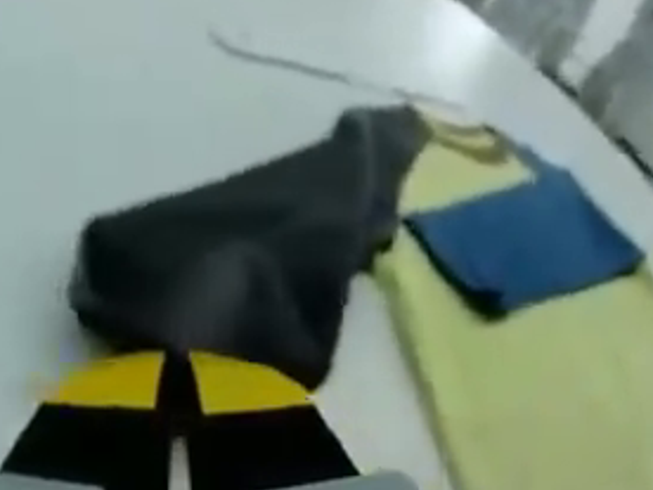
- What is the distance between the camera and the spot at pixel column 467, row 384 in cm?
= 24.3
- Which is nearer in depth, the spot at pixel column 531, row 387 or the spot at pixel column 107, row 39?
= spot at pixel column 531, row 387
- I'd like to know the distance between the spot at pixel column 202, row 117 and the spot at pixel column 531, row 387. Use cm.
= 26.1
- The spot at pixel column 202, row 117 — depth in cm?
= 30.5
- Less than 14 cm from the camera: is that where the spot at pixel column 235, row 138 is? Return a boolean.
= false
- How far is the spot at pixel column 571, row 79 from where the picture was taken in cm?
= 339.1
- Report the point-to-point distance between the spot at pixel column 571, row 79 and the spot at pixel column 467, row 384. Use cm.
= 384.7
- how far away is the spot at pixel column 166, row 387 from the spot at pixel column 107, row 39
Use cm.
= 31.6
